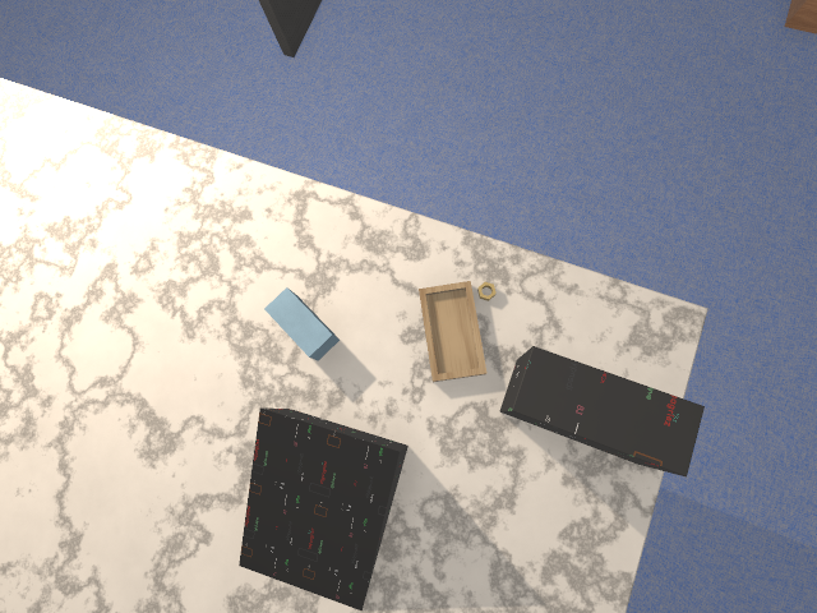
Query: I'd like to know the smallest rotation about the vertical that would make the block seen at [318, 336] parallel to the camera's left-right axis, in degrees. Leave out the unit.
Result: 45
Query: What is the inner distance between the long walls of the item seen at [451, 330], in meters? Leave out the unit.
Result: 0.048
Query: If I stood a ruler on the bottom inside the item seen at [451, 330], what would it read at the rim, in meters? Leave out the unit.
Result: 0.008
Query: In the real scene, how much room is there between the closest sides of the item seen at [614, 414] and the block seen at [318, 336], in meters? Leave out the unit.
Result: 0.205
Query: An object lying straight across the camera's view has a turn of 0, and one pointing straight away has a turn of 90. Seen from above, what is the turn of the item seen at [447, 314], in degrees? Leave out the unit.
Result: 82
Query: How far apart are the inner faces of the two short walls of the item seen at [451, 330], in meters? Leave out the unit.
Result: 0.096
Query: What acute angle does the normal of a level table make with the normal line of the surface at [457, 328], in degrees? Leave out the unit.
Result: 0
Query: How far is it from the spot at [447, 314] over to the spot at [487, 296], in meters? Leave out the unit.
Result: 0.051
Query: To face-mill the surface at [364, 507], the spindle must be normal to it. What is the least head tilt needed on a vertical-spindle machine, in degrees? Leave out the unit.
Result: 28
